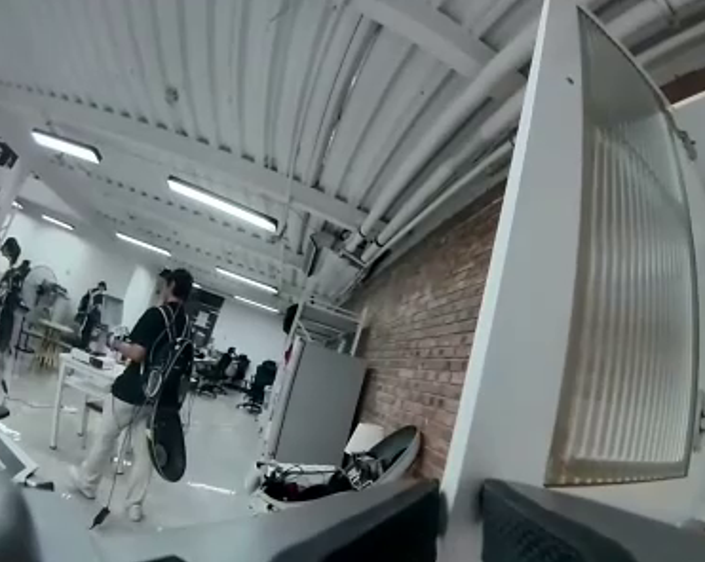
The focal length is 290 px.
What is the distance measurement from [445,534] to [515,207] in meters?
0.147

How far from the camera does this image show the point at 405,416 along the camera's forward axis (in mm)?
1356

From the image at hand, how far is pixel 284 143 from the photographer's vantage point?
2412 millimetres

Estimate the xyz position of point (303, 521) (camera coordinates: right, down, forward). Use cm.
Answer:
(-1.8, 6.0, 6.2)

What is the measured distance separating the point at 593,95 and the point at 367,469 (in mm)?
1278

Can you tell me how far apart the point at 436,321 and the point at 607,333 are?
1.376m

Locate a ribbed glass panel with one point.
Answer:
(626, 310)

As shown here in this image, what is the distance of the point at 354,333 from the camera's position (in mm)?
2828

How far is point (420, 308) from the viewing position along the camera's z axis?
5.596 feet

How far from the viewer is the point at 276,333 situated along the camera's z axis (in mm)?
5013

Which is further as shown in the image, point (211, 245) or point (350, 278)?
point (211, 245)

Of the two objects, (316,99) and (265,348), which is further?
(265,348)

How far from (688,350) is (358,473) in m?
1.228

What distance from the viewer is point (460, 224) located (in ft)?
5.425

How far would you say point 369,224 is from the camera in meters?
2.276

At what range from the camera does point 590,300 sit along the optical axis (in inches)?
4.49

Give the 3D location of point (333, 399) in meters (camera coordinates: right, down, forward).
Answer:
(-0.167, 0.823, 1.987)

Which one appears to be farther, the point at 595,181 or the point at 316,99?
the point at 316,99
